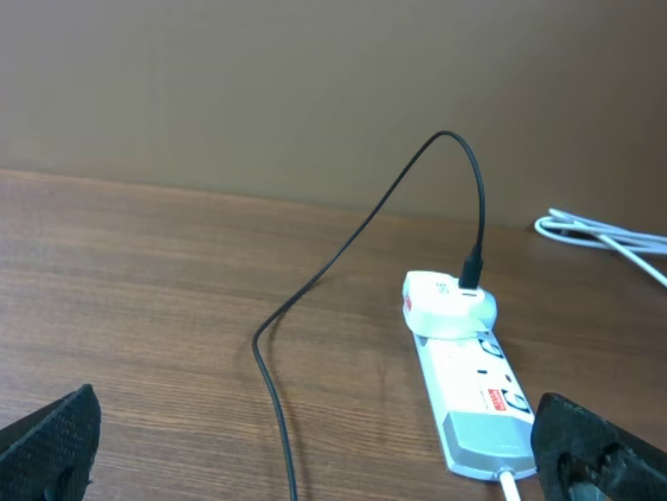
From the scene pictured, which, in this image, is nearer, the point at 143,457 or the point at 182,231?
the point at 143,457

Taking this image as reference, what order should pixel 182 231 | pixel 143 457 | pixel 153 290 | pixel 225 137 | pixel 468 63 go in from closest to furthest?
1. pixel 143 457
2. pixel 153 290
3. pixel 182 231
4. pixel 468 63
5. pixel 225 137

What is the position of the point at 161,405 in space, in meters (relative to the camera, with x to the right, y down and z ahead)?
(-0.114, 0.103, 0.295)

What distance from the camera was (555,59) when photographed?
21.24 inches

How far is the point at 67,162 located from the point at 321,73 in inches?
14.27

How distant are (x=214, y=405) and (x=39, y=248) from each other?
27.5cm

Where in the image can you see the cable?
(281, 405)

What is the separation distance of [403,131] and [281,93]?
0.161 m

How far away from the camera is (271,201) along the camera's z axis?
1.991 feet

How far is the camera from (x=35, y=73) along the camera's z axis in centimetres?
53.8

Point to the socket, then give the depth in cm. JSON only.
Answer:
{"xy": [467, 376], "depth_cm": 32.5}

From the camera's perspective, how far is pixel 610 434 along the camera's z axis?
2.92 inches

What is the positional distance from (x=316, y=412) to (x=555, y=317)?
0.904ft

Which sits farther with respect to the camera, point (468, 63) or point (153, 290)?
point (468, 63)

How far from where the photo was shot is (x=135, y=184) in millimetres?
601

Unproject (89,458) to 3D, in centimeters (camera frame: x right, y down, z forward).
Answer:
(-5.0, 4.3, 9.0)

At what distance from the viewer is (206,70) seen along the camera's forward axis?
1.771ft

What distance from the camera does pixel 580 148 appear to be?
590 millimetres

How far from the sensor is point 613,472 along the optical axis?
72 millimetres
